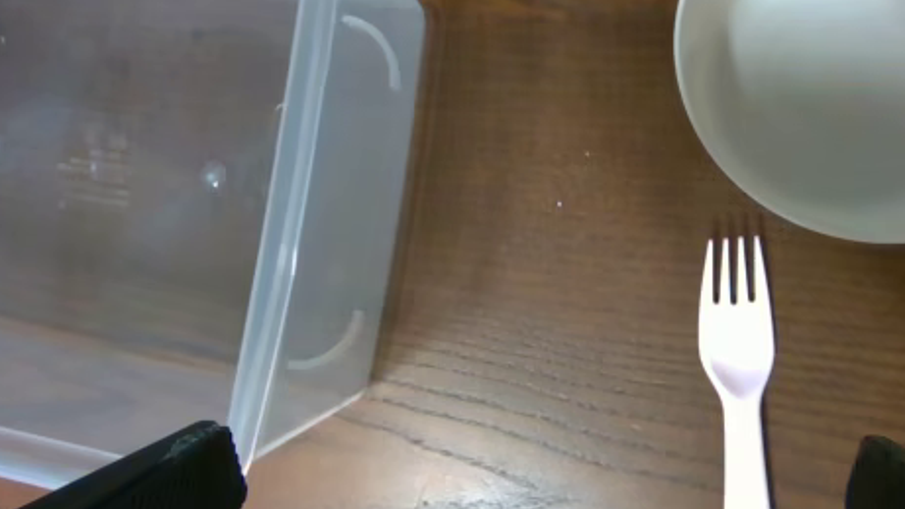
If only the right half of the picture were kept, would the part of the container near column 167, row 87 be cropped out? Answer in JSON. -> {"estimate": "yes"}
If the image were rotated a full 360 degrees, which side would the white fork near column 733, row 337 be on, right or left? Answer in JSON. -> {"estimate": "right"}
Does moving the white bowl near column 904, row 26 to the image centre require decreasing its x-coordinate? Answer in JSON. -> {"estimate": "yes"}
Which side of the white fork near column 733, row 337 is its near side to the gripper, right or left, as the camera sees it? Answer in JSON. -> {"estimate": "left"}
